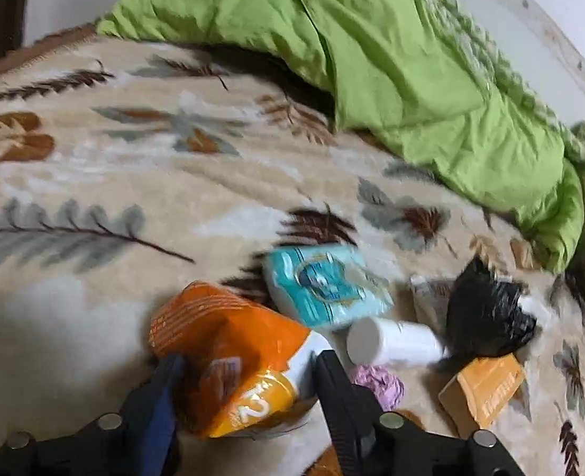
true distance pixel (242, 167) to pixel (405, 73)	322 mm
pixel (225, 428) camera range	80 mm
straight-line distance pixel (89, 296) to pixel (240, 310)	86 mm
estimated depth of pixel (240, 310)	106 mm
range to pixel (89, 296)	134 mm
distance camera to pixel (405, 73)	420 mm
